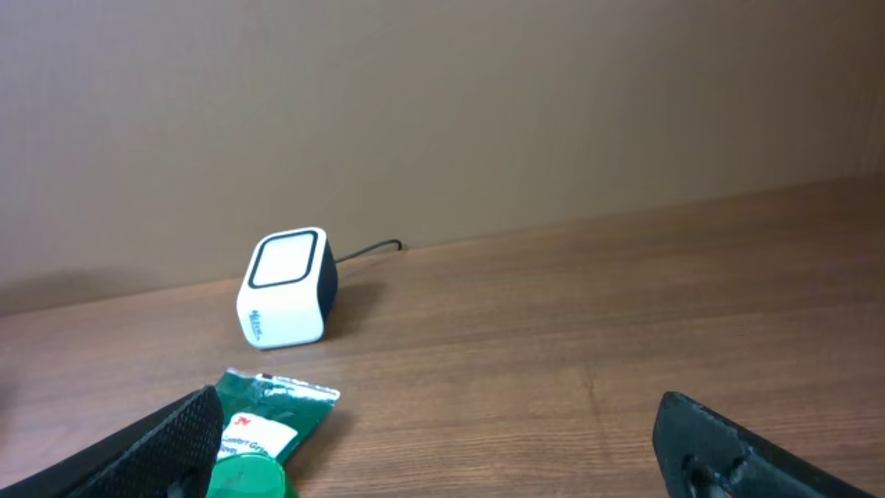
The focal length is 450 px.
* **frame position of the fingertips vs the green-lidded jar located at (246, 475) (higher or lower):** higher
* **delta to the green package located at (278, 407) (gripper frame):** left by 5.1 in, down by 7.6 in, forward by 7.8 in
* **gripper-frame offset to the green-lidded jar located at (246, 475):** left by 3.9 in, down by 5.1 in, forward by 3.4 in
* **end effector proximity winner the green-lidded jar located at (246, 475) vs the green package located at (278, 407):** the green-lidded jar
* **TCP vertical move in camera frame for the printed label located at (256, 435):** down
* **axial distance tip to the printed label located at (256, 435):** 6.6 in
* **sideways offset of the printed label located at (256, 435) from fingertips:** left by 5.3 in
